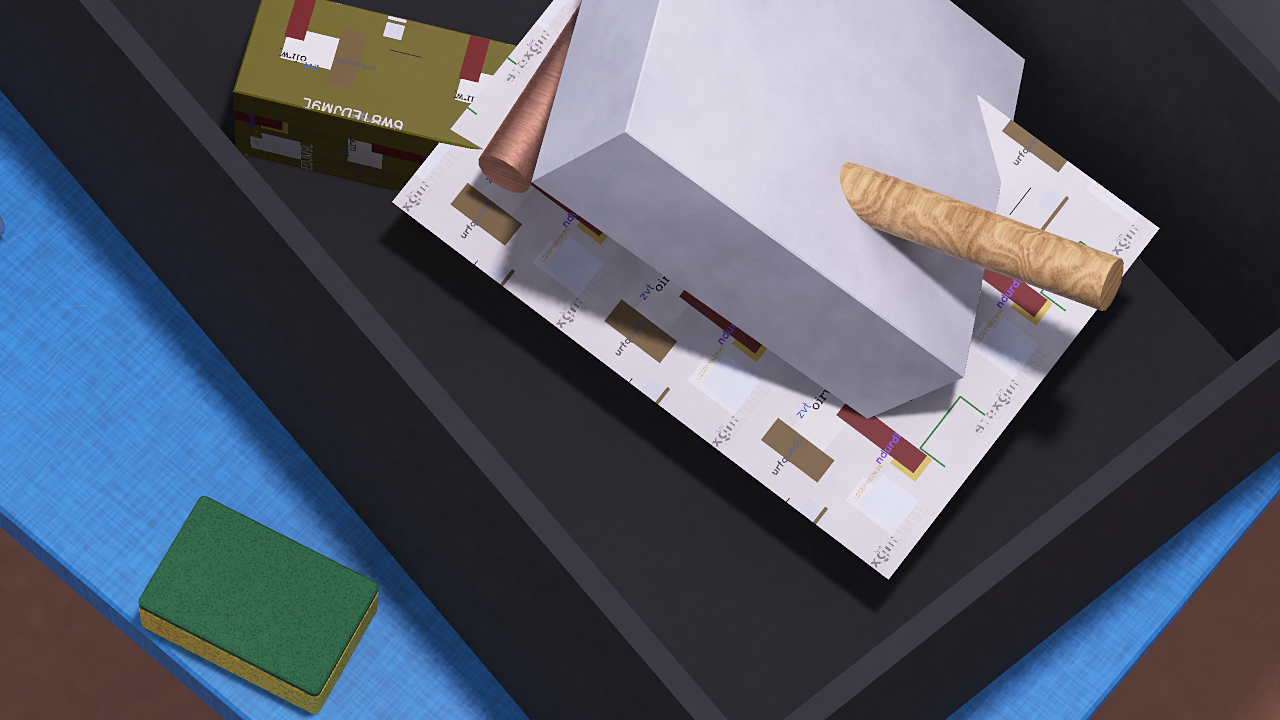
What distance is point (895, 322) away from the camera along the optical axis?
67.86 inches

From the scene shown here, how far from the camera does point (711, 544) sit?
1.826 m

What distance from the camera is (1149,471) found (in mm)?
1644

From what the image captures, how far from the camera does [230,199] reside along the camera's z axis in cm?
166.4

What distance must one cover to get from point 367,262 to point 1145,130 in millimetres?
382

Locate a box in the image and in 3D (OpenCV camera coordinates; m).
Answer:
(761, 156), at (0.054, -0.090, 1.698)

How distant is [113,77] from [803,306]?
0.325 meters

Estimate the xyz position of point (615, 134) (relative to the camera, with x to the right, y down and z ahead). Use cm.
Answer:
(-1.1, -9.7, 165.1)

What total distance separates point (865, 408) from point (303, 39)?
32.5cm

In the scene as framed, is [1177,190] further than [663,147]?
Yes

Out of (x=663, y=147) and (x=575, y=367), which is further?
(x=575, y=367)

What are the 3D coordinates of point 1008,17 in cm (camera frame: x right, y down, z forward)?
(18.0, -16.7, 186.2)

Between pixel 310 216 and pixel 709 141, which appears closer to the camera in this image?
pixel 709 141

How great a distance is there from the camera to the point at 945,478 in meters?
1.782

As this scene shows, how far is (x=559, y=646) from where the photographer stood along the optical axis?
1.666m

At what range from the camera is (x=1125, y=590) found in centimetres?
183.7

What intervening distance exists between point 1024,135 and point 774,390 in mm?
170

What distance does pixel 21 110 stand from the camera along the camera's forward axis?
188.3cm
